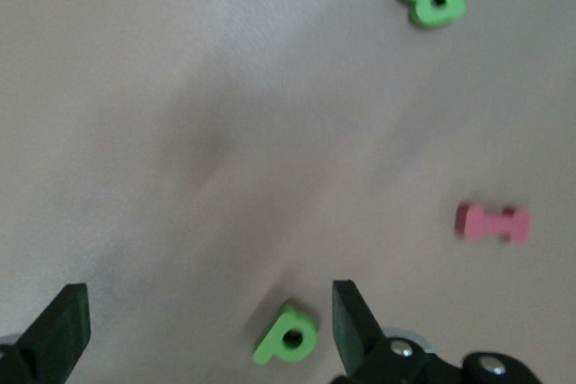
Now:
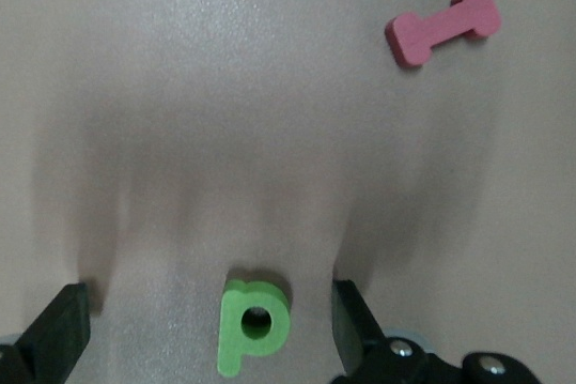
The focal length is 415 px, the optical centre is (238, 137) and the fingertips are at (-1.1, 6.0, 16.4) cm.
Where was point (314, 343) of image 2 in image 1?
[328, 356]
